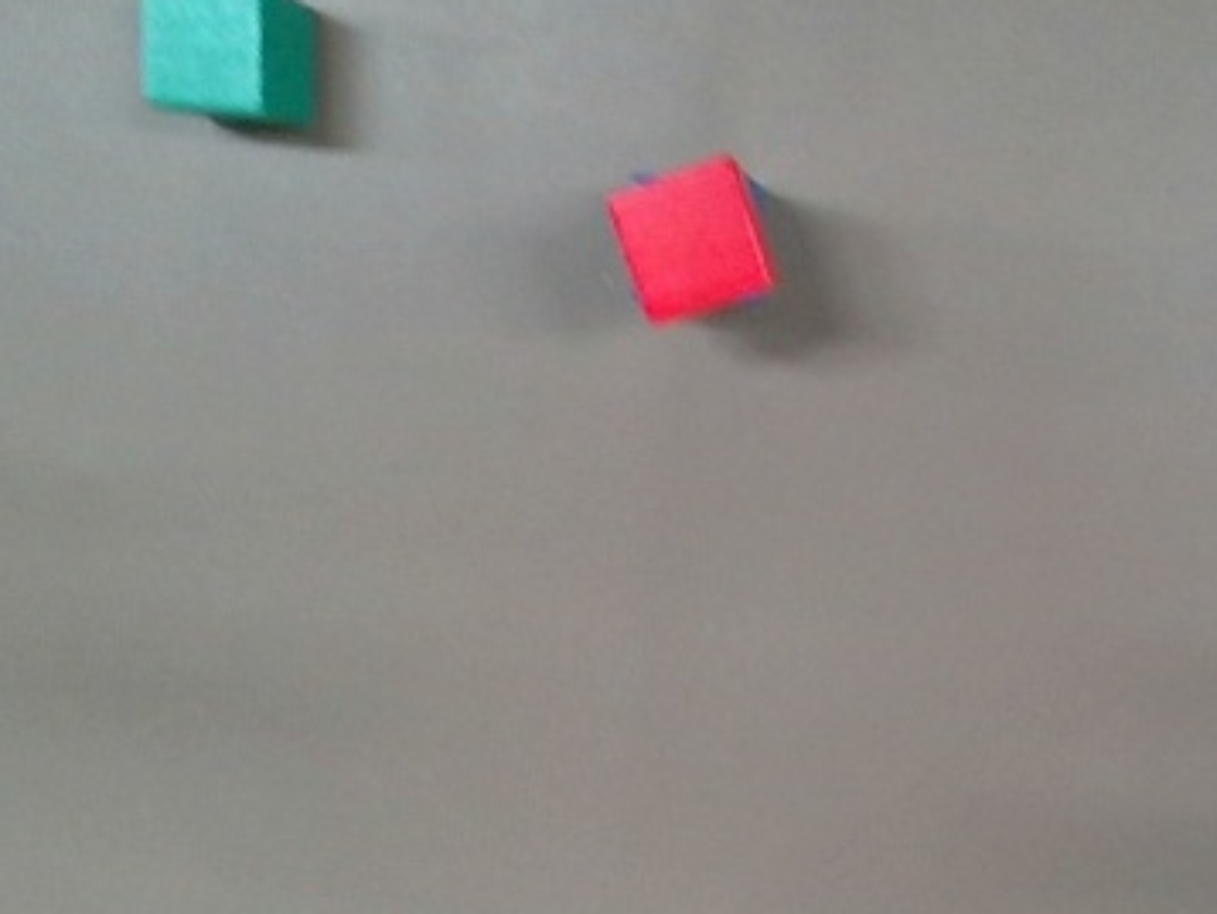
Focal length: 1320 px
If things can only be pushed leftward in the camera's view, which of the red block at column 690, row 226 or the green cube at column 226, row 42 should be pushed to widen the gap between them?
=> the green cube
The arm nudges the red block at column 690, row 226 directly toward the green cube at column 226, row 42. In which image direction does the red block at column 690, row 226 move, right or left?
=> left
